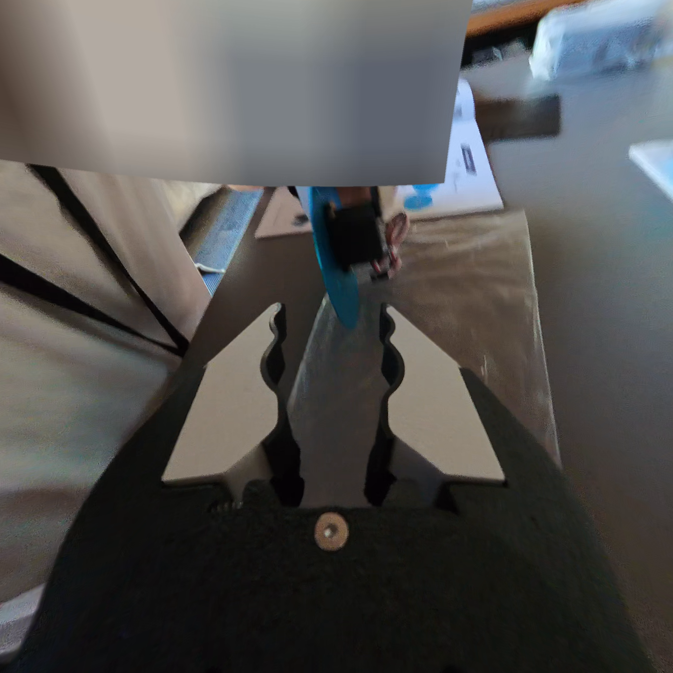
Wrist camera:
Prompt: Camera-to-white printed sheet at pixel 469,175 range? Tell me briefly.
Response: Roughly 33.6 cm from the viewpoint.

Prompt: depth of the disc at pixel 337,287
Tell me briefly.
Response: I'd estimate 19.9 cm.

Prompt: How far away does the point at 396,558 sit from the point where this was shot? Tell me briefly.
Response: It's about 4.6 cm away.

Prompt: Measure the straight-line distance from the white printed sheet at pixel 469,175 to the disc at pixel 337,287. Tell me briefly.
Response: About 26.3 cm apart.

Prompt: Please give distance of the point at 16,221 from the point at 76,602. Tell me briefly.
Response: Approximately 21.8 cm.

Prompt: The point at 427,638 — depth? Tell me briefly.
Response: Approximately 3.9 cm.

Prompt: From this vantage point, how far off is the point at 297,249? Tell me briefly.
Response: The depth is 33.1 cm.

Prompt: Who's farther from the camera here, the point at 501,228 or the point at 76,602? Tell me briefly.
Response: The point at 501,228 is farther.

